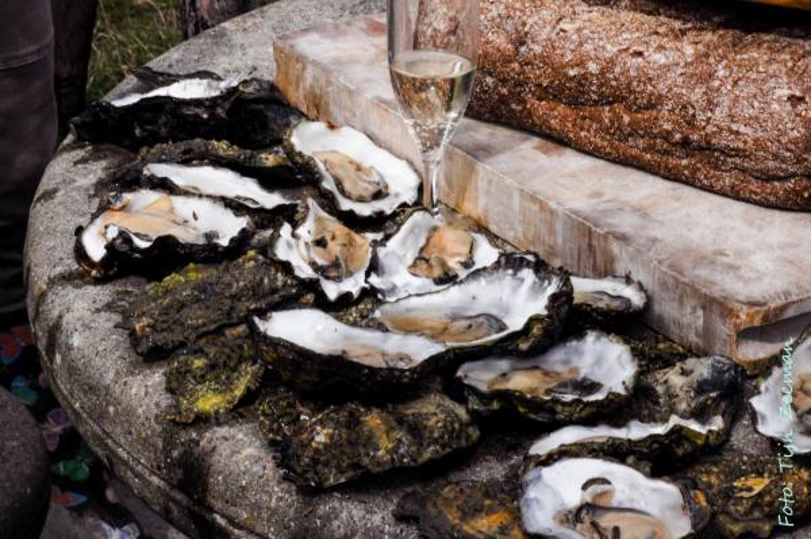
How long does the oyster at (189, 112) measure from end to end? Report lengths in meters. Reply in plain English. It's 0.15 meters long.
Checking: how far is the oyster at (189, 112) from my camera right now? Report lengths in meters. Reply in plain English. Looks like 1.29 meters.
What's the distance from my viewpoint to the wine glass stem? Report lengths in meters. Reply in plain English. The camera is 1.18 meters from the wine glass stem.
